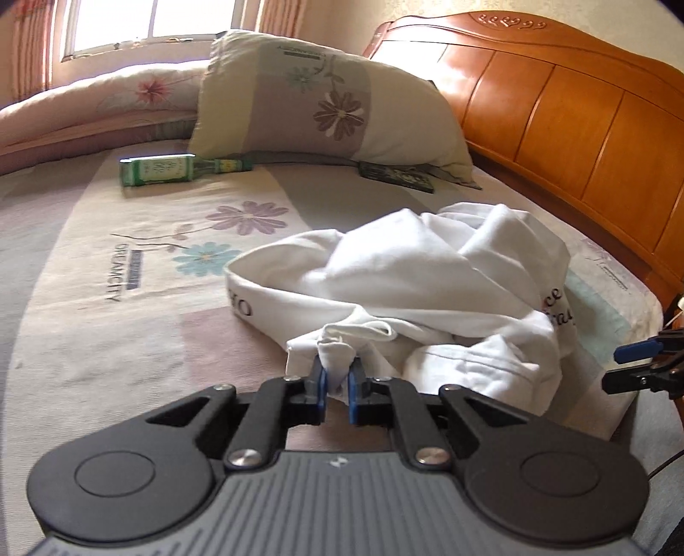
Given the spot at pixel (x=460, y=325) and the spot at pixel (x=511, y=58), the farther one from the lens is the spot at pixel (x=511, y=58).
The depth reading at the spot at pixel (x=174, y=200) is 40.6 cm.
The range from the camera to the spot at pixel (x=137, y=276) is 27.0 cm.
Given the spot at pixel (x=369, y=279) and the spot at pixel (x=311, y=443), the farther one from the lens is the spot at pixel (x=369, y=279).
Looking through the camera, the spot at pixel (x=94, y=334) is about 20.4 cm away.
